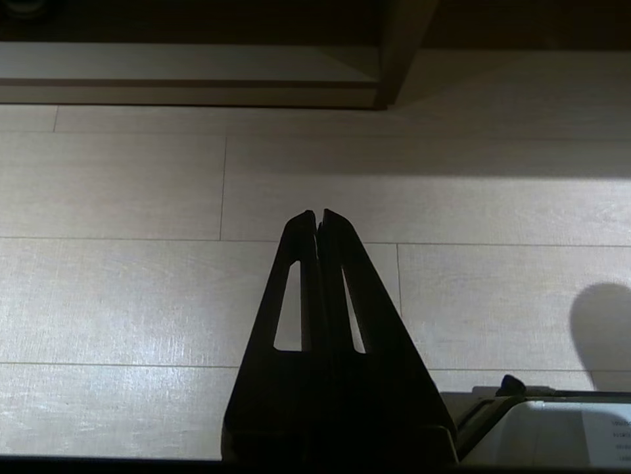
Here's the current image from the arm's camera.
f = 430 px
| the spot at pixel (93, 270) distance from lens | 65.8 centimetres |
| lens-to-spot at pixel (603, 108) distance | 82.1 centimetres |
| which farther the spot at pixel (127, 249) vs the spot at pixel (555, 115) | The spot at pixel (555, 115) |
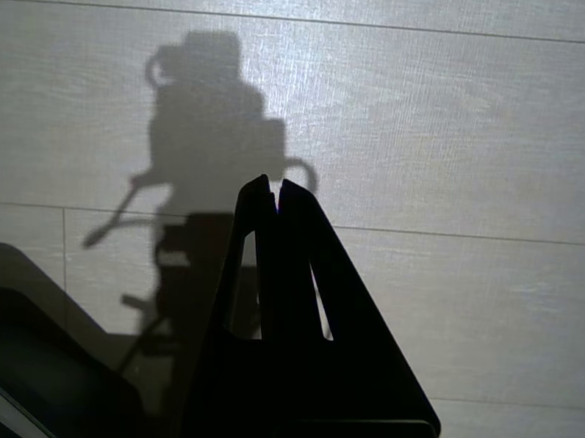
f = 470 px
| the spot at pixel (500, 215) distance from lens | 50.8 centimetres |
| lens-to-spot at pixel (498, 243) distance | 51.6 centimetres |
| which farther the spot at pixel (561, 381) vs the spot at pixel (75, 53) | The spot at pixel (561, 381) |
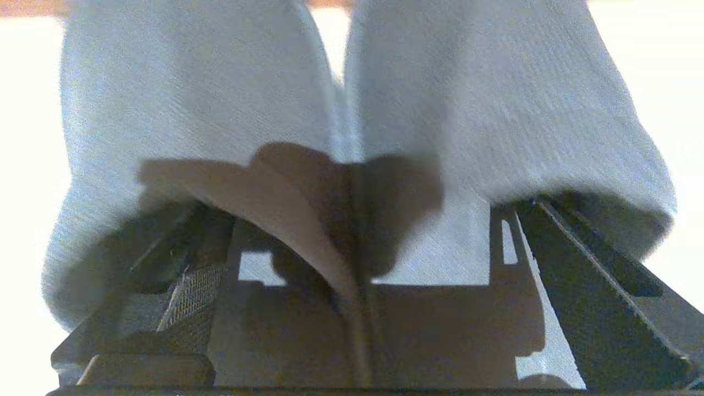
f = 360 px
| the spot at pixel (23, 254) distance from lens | 12.9 centimetres |
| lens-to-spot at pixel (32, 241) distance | 13.1 centimetres |
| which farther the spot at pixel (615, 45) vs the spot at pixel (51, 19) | The spot at pixel (615, 45) |
